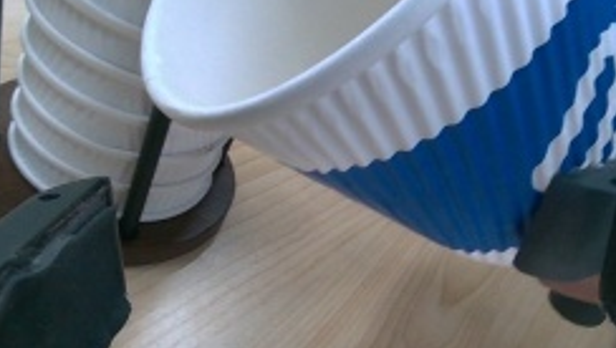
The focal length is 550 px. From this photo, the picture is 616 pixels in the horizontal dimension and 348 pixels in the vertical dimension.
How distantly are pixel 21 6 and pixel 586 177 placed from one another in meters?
0.307

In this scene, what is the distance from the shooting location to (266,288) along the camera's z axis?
22.9 centimetres

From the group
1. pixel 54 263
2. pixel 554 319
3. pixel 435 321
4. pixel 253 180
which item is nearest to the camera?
pixel 54 263

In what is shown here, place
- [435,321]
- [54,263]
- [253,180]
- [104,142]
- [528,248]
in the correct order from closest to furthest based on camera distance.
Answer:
[54,263]
[528,248]
[104,142]
[435,321]
[253,180]

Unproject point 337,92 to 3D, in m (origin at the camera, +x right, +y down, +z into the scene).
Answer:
(0.004, -0.011, 0.075)

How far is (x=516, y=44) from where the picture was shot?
0.078m

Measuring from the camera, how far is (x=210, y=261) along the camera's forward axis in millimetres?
227

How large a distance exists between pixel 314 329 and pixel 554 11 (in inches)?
6.76

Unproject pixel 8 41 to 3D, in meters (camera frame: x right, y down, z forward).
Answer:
(-0.147, -0.065, 0.279)

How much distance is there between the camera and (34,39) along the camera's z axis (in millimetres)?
178

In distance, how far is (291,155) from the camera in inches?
3.60

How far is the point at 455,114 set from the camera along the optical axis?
8.2 centimetres

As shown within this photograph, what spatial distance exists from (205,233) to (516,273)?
19.4 centimetres

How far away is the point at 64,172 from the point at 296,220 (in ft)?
0.367

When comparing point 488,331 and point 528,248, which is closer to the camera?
point 528,248

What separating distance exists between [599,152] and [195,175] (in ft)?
0.494

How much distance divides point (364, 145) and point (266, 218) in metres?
0.180

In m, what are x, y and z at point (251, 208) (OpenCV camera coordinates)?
(-0.027, 0.017, 0.263)

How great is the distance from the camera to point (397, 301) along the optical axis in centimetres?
25.7

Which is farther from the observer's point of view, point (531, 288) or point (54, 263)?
point (531, 288)

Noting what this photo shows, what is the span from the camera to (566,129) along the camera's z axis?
9.3 centimetres

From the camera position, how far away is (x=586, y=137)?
3.81 inches

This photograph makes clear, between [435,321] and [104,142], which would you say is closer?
[104,142]
